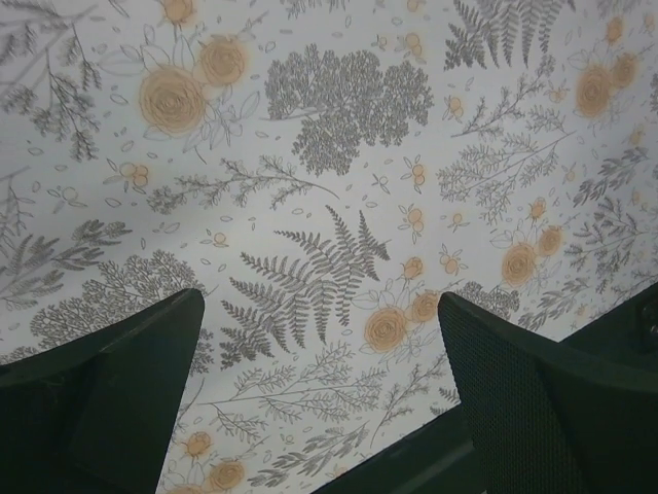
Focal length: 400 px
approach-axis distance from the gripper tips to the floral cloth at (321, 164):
15 cm
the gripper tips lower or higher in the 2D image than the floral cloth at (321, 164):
lower
